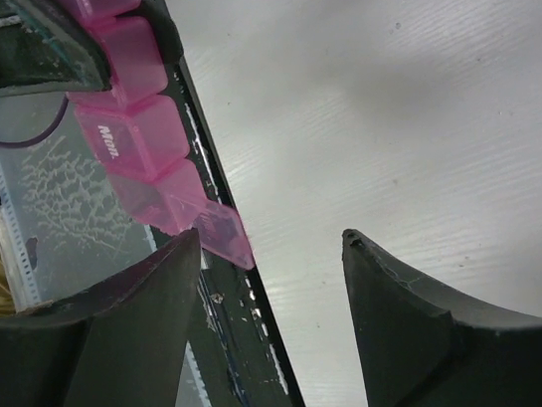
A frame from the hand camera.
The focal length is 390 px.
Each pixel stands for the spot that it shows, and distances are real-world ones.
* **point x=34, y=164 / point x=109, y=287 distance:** 59 centimetres
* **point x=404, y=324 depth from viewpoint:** 8 centimetres
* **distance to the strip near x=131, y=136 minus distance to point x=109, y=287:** 5 centimetres
